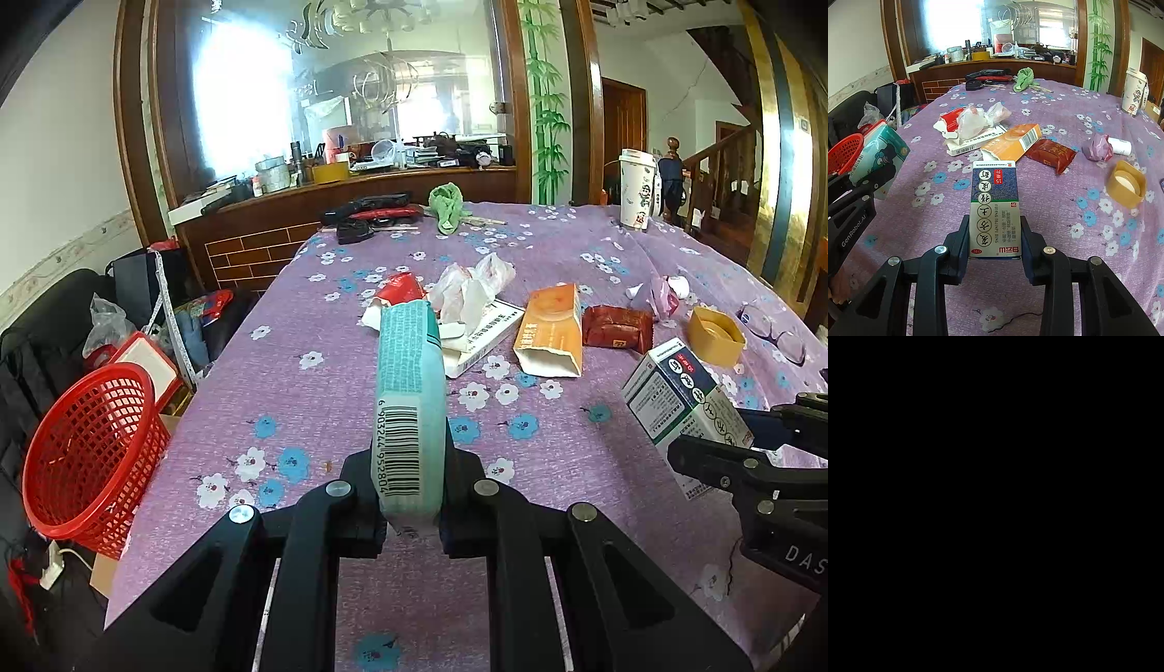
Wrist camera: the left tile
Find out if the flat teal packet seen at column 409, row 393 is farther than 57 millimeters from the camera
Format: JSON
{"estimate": true}

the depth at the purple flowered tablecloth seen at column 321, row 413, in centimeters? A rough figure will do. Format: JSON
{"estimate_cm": 22}

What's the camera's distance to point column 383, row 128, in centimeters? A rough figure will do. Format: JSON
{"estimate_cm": 86}

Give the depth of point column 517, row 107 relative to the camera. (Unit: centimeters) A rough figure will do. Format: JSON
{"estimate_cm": 69}

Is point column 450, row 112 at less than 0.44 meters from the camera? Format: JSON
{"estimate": false}

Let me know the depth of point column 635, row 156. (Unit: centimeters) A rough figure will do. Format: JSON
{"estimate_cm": 46}

